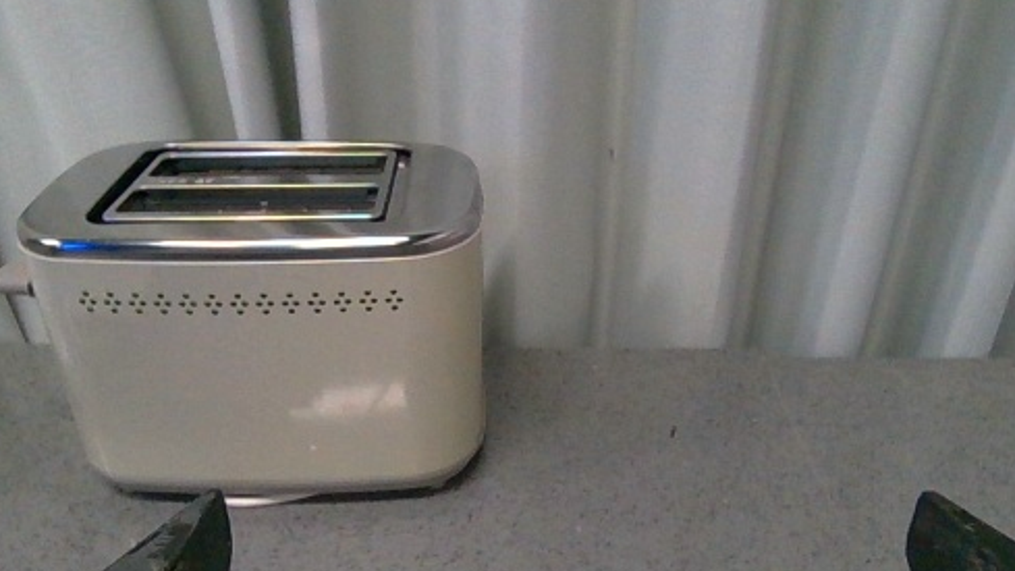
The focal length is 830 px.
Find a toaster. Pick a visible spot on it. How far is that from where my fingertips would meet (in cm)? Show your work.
Where the fingertips would meet: pixel (550, 513), depth ≈ 10.0 cm
Toaster: pixel (264, 308), depth ≈ 43.1 cm
Ahead = object depth - fingertip depth = 43.1 - 10.0 = 33.1 cm
Right of the fingertips ≈ -12.3 cm
Down from the fingertips ≈ -3.3 cm
Total distance = √(ahead² + right² + down²) = √(33.1² + (-12.3)² + (-3.3)²) = 35.5 cm
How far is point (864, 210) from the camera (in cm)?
60.3
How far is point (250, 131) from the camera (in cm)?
59.6
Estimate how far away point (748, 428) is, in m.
0.577
